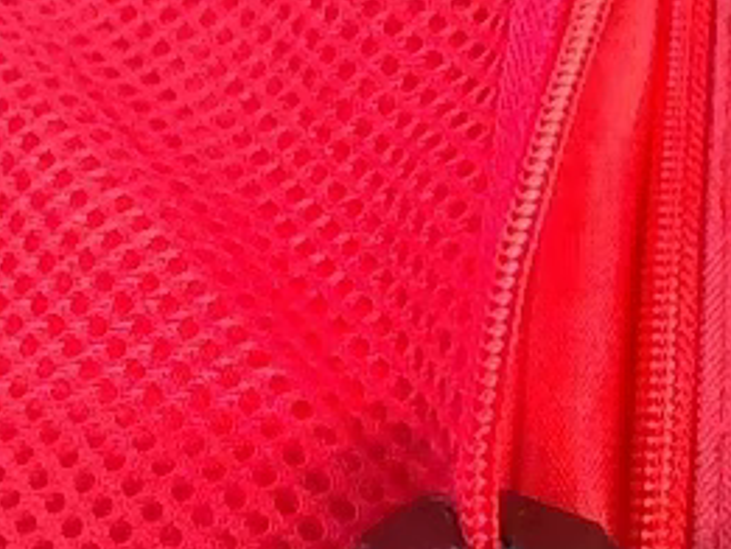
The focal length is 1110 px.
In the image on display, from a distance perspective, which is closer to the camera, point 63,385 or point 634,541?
point 634,541

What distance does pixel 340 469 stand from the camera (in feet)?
0.350

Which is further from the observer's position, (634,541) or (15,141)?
(15,141)

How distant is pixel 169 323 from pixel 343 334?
19mm

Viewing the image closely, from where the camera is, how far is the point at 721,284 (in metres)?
0.103

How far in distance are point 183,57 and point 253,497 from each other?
0.065 metres

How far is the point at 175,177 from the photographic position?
0.131m

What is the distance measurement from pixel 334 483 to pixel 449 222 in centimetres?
3.0

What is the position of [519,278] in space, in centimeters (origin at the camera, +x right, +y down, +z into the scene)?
(1.3, 0.1, 9.7)

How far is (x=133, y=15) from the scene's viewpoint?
0.507 ft

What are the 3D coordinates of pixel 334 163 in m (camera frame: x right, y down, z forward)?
(-0.003, -0.012, 0.129)

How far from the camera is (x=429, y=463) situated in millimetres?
105

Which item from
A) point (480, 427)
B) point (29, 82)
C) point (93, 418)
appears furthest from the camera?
point (29, 82)

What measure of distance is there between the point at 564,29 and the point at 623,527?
51 mm

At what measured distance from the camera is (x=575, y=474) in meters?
0.095

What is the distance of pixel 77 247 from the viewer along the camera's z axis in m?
0.125

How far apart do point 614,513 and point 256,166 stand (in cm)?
6.1

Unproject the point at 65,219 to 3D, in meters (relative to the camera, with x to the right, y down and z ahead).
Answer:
(-0.035, -0.006, 0.130)

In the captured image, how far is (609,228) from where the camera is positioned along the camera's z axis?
0.106 m

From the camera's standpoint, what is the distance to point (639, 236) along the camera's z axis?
4.18 inches

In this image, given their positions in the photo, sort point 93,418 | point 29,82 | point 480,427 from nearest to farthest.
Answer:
1. point 480,427
2. point 93,418
3. point 29,82

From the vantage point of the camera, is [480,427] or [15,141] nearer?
[480,427]

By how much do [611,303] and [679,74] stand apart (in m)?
0.027
